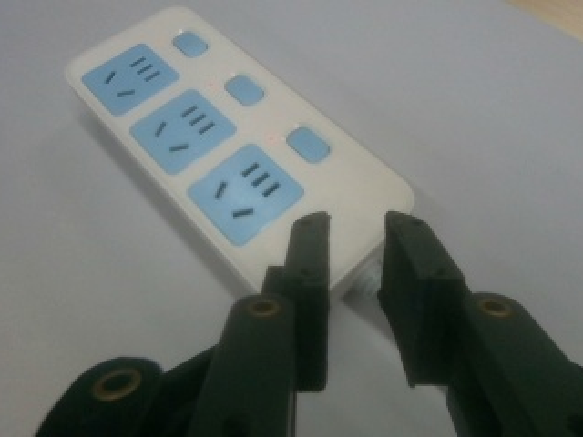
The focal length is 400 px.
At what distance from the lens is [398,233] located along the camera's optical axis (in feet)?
0.297

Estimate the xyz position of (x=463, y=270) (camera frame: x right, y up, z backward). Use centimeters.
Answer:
(7.4, -2.2, -16.5)

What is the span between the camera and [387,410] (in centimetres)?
14.4

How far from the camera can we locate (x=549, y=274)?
0.161 m

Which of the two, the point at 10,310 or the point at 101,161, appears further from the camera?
the point at 101,161

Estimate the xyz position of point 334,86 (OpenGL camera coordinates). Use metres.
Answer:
(0.024, 0.072, -0.215)

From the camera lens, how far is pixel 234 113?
173 millimetres

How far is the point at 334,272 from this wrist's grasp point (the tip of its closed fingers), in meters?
0.029

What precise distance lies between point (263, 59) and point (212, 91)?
62mm

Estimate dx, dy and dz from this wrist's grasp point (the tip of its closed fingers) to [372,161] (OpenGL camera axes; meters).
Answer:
(0.015, 0.030, -0.046)

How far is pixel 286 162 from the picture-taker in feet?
0.523

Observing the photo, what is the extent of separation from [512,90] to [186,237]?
0.612 feet

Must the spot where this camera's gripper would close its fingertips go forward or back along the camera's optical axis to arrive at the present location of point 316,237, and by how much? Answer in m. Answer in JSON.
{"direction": "back", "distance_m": 0.018}

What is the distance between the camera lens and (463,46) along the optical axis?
0.223 m

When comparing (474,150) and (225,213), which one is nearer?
(225,213)

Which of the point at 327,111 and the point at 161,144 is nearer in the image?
the point at 161,144

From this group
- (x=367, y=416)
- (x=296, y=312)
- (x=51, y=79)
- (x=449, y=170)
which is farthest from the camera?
(x=51, y=79)

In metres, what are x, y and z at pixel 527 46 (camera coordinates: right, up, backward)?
(0.138, 0.101, -0.220)

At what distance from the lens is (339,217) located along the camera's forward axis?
147 millimetres

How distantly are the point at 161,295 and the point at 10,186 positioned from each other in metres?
0.098

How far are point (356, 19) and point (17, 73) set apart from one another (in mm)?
197

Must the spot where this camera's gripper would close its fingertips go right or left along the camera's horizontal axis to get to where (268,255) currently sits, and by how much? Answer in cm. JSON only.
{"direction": "left", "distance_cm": 2.5}

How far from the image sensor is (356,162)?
15.7 centimetres

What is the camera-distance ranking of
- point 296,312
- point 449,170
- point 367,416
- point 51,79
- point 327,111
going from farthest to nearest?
point 51,79 > point 327,111 > point 449,170 > point 367,416 > point 296,312

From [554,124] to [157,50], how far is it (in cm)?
20.3

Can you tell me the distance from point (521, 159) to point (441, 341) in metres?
0.150

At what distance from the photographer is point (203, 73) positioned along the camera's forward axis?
18.5 cm
